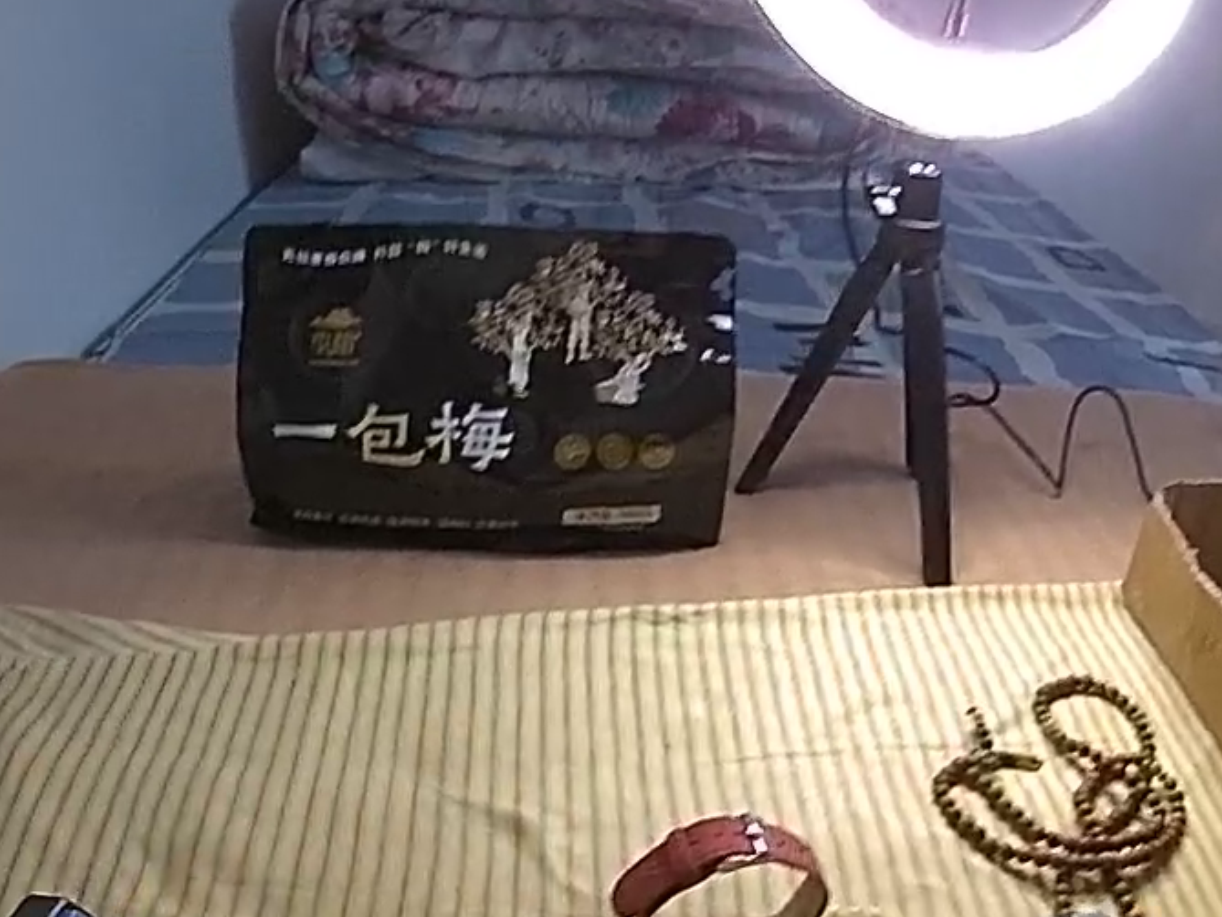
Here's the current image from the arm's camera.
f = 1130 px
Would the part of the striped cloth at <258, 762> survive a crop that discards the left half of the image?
no
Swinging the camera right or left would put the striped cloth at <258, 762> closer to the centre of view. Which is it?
left
